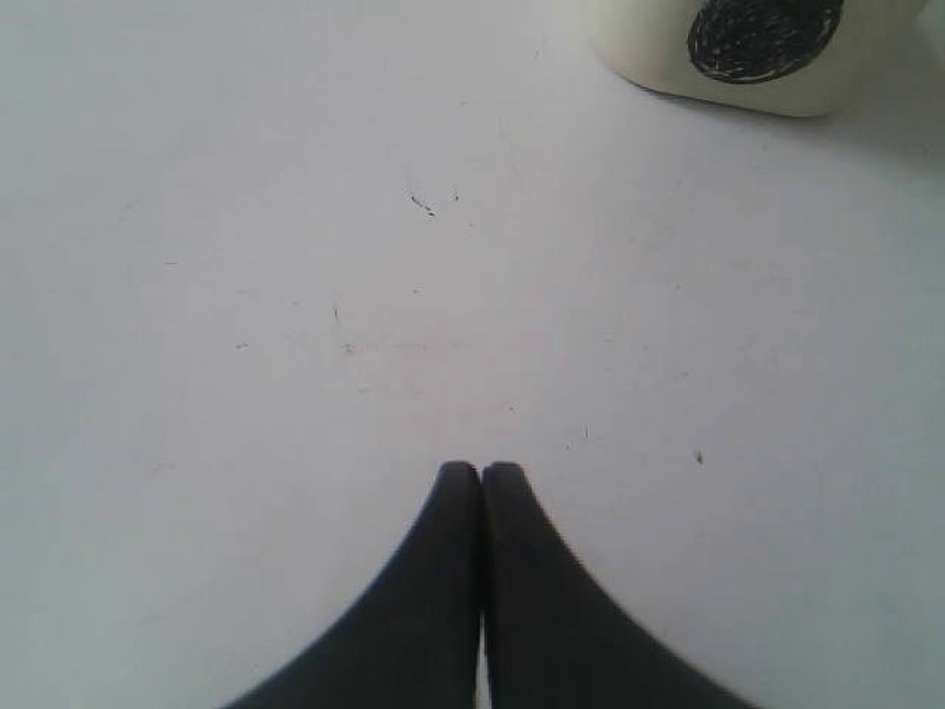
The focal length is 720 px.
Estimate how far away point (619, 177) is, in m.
0.386
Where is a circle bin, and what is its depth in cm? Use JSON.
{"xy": [739, 50], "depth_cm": 39.7}
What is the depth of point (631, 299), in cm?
33.3
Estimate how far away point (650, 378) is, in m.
0.305
